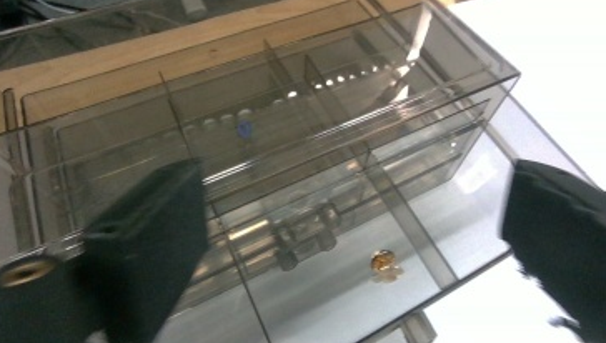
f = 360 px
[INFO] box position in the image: x=252, y=172
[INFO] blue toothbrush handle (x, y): no blue toothbrush handle visible
